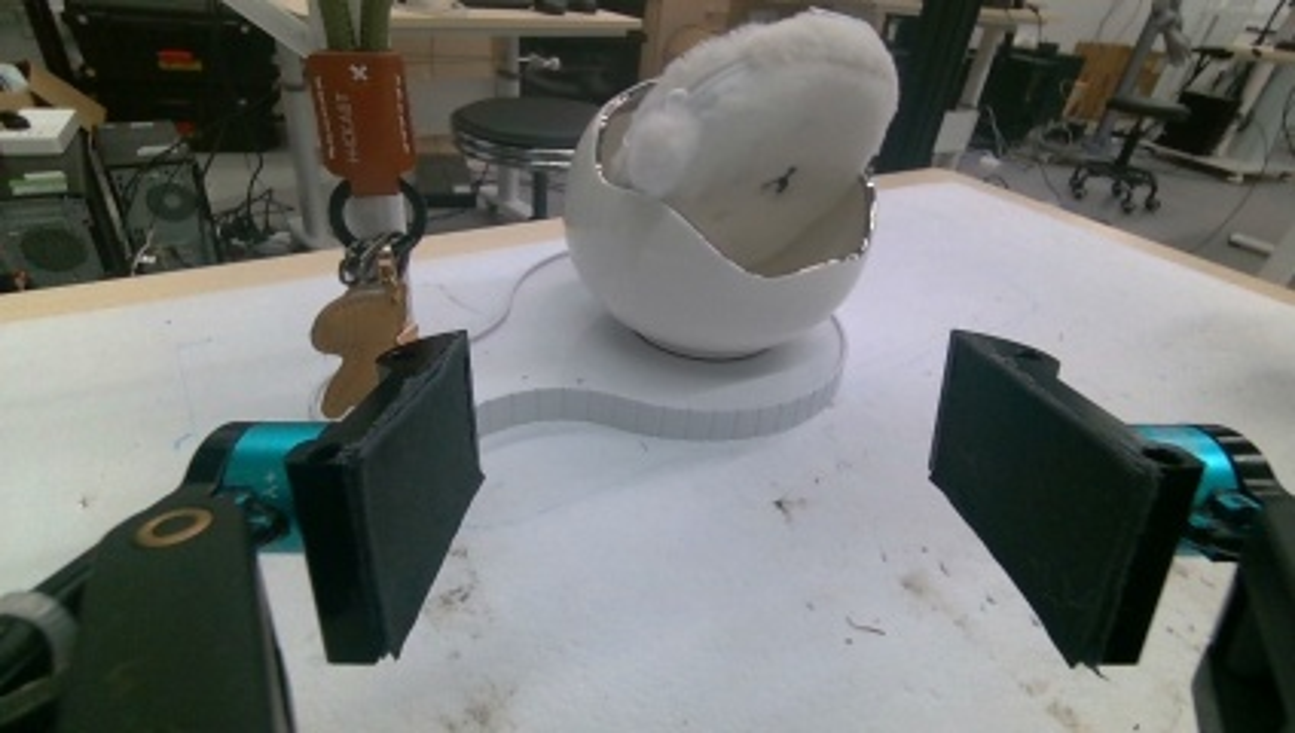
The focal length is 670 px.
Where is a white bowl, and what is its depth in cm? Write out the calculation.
Pixel: (716, 313)
Edges: (568, 176), (842, 298)
Apparent size = sqrt((842 - 568)^2 + (298 - 176)^2) = 300 px
True size: about 12.2 cm
Depth = focal length * true size / apparent size = 670 * 12.2 / 300 = 27.2 cm
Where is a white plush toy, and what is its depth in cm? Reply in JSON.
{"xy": [762, 117], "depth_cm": 22.9}
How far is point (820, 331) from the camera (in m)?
0.337
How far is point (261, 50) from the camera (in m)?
2.165
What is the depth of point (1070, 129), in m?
3.861
